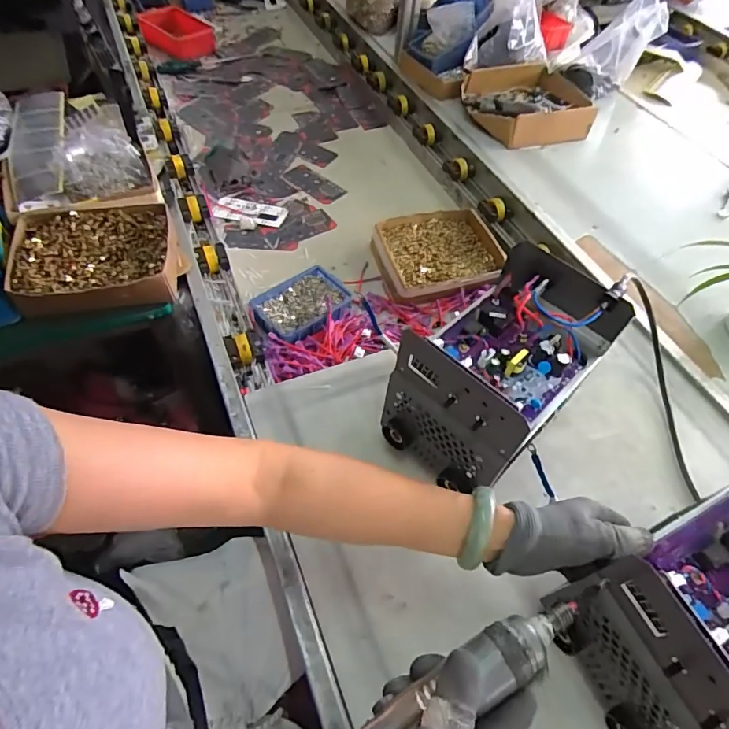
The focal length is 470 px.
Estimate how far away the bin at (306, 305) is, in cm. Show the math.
Edge pixels: (260, 328), (342, 283)
True size ≈ 15.7 cm
Apparent size = √((342 − 260)² + (328 − 283)²) = 94 px
Distance = focal length × true size / apparent size = 470 × 15.7 / 94 = 78.5 cm
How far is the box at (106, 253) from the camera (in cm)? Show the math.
Edge pixels: (5, 270), (181, 254)
True size ≈ 26.4 cm
Apparent size = √((181 − 5)² + (270 − 254)²) = 177 px
Distance = focal length × true size / apparent size = 470 × 26.4 / 177 = 70.1 cm
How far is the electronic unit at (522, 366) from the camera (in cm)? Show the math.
Edge pixels: (569, 264), (411, 454)
True size ≈ 28.6 cm
Apparent size = √((569 − 411)² + (454 − 264)²) = 247 px
Distance = focal length × true size / apparent size = 470 × 28.6 / 247 = 54.4 cm
